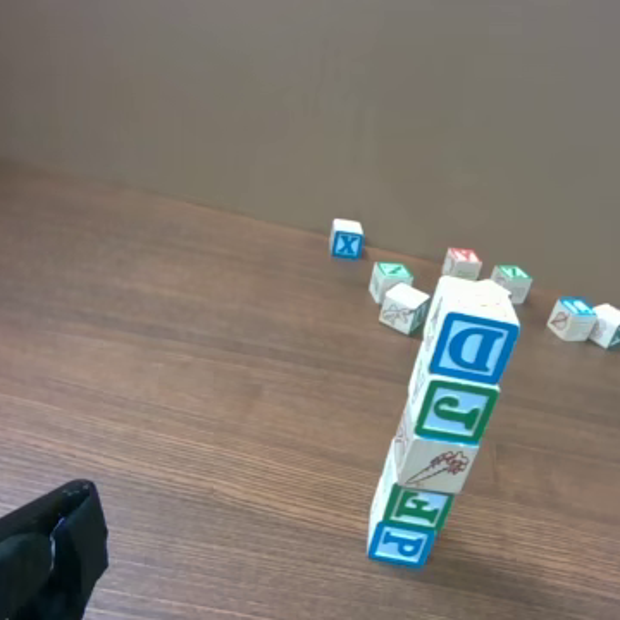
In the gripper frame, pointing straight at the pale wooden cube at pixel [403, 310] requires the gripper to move down.
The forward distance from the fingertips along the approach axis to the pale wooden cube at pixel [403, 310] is 353 mm.
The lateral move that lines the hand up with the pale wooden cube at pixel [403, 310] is 20 mm to the right.
